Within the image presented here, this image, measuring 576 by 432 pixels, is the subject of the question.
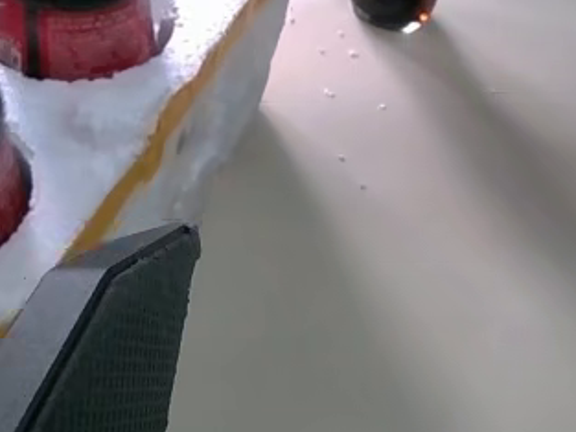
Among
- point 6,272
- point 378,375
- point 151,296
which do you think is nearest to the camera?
point 151,296

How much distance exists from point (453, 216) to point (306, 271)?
3.23 inches

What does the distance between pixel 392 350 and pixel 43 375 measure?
0.233 m

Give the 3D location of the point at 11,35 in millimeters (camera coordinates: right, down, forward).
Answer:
(-82, -54, 225)

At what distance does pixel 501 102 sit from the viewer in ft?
1.343

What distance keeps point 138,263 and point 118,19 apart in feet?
0.522

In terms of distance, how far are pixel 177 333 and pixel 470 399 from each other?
0.204 meters

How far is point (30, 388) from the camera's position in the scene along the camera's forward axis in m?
0.066

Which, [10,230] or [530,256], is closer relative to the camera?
[10,230]

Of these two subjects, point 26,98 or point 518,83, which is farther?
point 518,83

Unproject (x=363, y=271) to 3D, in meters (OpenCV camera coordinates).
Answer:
(0.033, 0.024, 0.312)

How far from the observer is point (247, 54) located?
0.297 metres

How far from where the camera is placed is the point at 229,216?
1.055 feet

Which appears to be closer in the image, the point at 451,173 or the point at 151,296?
the point at 151,296

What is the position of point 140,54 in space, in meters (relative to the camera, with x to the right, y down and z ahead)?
(-0.047, -0.052, 0.239)

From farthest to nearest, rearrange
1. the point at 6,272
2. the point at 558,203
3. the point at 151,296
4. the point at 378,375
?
1. the point at 558,203
2. the point at 378,375
3. the point at 6,272
4. the point at 151,296

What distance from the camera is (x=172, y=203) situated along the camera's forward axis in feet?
0.880

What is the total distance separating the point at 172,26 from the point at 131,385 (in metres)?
0.198

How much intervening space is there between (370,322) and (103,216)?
0.423ft

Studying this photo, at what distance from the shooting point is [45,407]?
0.212 feet

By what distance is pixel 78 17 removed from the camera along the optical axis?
22.0cm

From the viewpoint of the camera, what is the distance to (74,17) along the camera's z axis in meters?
0.220

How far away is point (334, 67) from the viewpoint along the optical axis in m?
0.409
